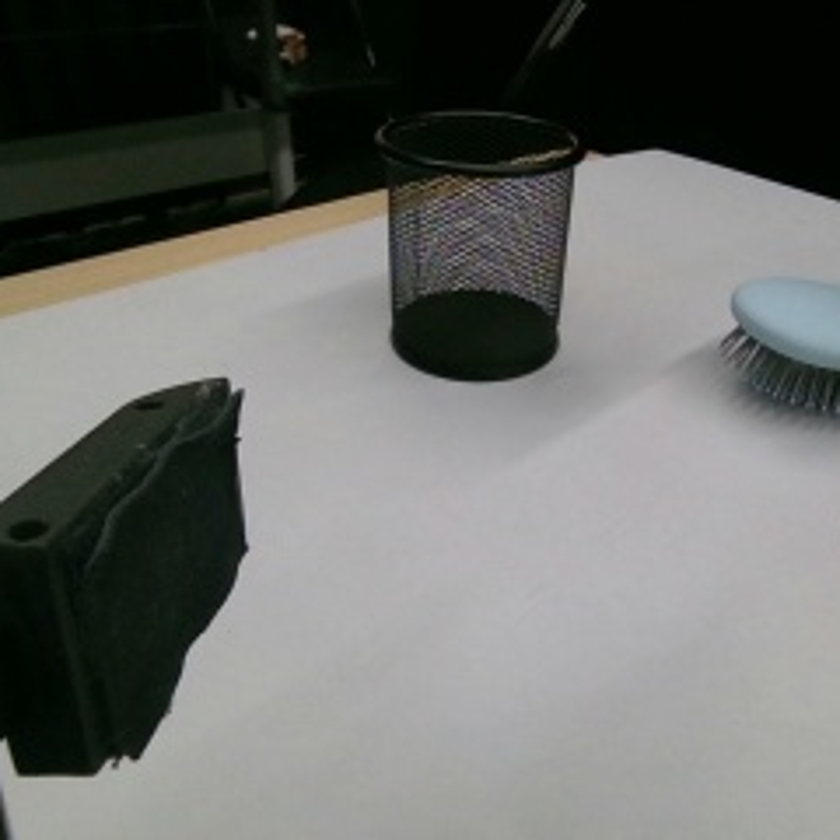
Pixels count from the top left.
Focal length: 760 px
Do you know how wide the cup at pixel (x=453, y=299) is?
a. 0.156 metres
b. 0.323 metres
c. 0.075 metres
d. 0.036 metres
c
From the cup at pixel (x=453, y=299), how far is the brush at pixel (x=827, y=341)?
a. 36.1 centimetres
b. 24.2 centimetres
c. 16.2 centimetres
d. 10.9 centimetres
c
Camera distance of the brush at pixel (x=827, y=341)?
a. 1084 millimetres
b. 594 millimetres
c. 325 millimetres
c
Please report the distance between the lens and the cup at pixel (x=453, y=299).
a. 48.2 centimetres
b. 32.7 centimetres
b
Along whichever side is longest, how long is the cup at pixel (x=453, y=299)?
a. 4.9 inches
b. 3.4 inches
a
